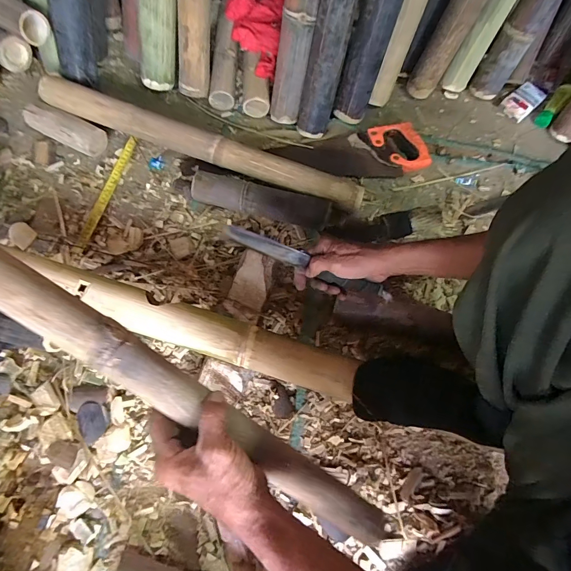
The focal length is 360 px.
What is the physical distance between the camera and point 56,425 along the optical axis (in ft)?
1.860

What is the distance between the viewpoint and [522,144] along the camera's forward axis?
792 mm

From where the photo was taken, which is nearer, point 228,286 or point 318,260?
point 318,260

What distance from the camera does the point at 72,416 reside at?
0.575 m

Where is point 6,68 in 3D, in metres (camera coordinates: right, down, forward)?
(-0.596, -0.463, 0.765)

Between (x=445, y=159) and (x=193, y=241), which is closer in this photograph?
(x=193, y=241)

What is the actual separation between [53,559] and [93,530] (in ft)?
0.210

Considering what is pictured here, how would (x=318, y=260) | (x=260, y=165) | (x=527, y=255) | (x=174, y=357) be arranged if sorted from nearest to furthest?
1. (x=527, y=255)
2. (x=318, y=260)
3. (x=174, y=357)
4. (x=260, y=165)

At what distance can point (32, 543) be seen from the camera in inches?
20.74

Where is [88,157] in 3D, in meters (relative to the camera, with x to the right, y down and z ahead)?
(-0.401, -0.262, 0.731)

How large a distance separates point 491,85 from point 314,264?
0.637 metres

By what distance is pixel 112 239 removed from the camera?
2.243ft

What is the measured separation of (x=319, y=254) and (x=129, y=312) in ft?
0.970

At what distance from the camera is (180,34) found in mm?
687

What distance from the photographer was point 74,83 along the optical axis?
2.249ft

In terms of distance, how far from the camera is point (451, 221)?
0.720 meters

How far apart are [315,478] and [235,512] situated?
0.130 metres

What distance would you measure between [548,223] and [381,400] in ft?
1.198

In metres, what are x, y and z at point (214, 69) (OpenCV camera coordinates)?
(-0.150, -0.453, 0.753)

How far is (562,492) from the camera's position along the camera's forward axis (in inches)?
12.72

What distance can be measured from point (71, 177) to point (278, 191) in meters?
0.421

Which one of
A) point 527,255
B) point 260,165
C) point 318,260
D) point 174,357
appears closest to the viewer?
point 527,255

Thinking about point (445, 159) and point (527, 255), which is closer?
point (527, 255)
